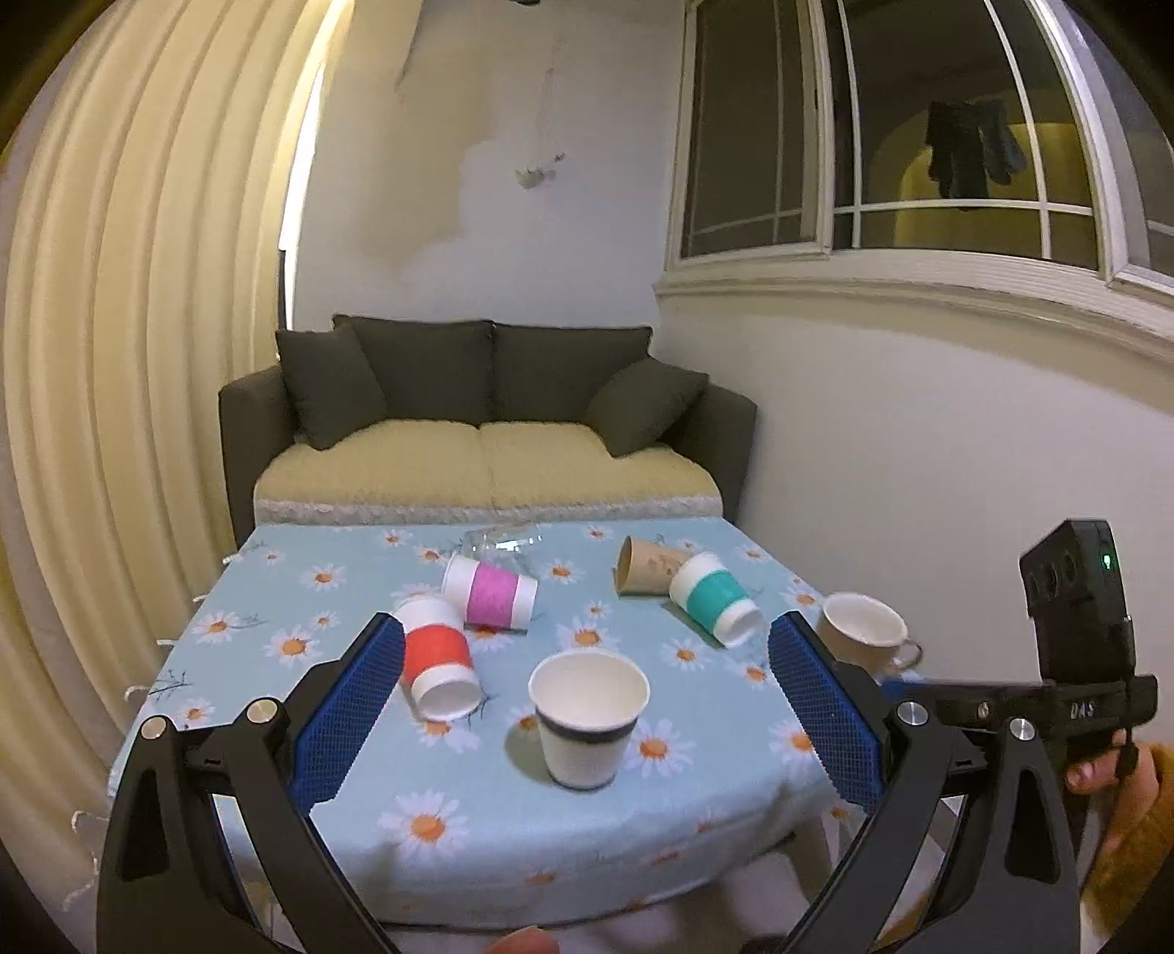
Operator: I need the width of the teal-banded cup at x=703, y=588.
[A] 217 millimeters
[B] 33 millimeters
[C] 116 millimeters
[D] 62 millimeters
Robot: [D] 62 millimeters
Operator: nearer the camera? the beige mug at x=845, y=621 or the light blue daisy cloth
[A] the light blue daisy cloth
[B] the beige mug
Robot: [A] the light blue daisy cloth
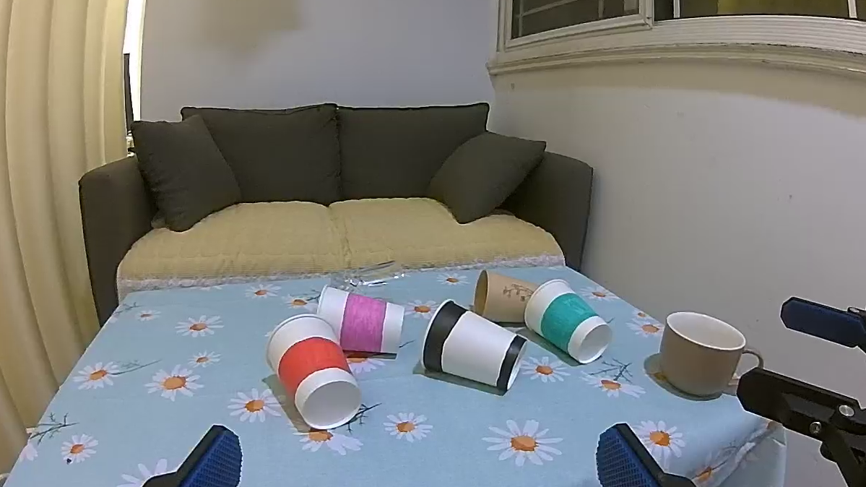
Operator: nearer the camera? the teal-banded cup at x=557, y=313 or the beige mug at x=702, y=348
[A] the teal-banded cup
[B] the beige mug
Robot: [B] the beige mug
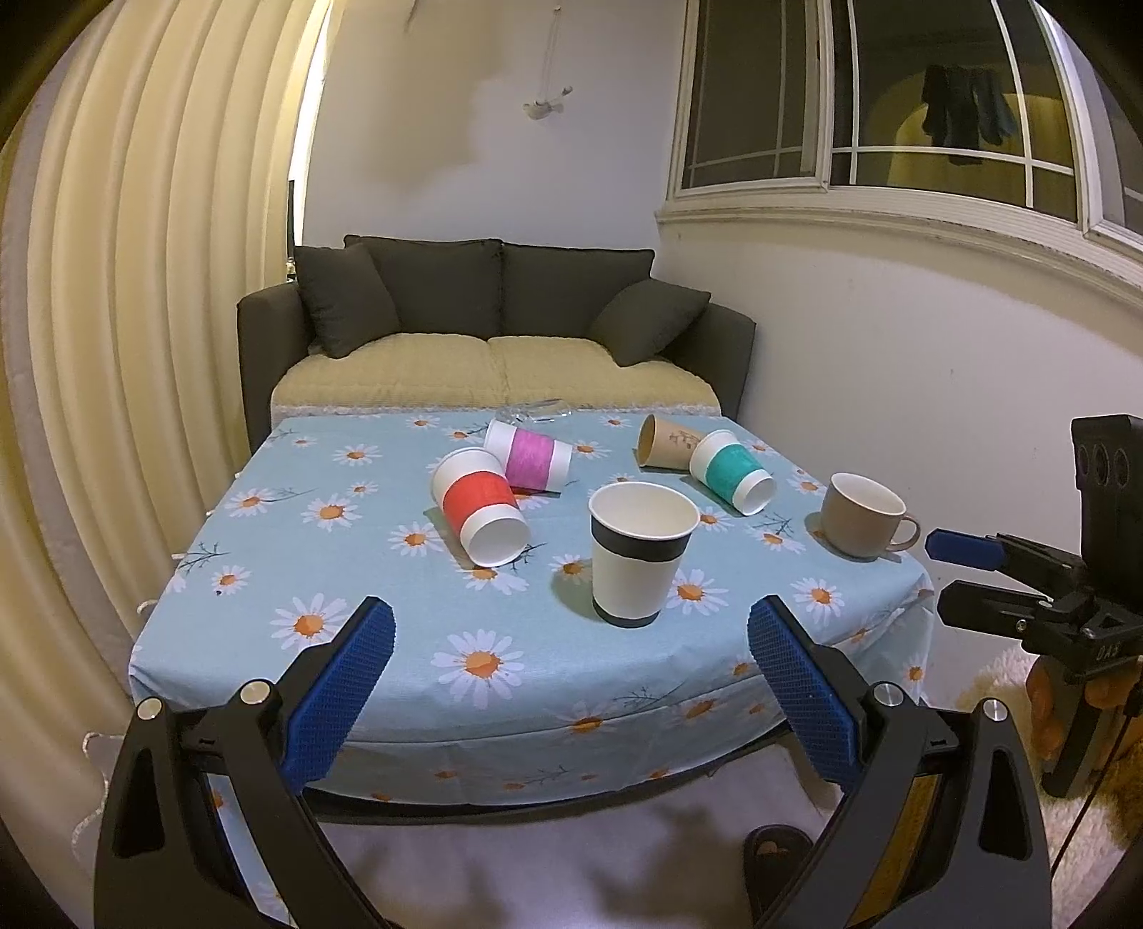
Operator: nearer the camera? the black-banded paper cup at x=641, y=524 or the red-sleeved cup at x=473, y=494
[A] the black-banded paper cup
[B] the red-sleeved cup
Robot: [A] the black-banded paper cup
